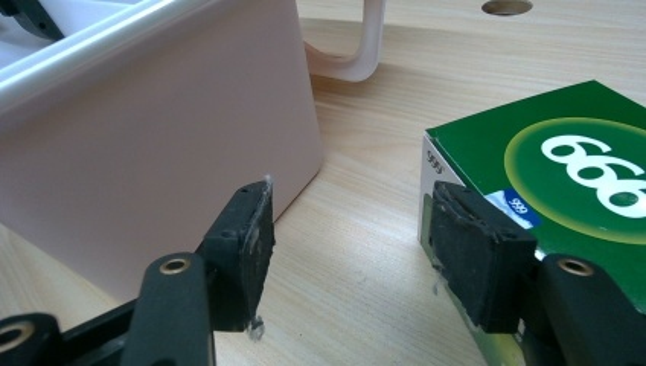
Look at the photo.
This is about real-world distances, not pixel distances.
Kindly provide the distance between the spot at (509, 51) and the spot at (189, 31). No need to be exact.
about 290 millimetres
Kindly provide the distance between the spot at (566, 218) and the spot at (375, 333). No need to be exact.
about 96 millimetres
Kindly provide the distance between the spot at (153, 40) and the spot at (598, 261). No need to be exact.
about 147 millimetres
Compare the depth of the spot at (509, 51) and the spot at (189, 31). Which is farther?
the spot at (509, 51)
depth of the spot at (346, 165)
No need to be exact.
about 232 millimetres
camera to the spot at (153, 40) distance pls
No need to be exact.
about 110 millimetres
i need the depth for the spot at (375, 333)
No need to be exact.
about 154 millimetres
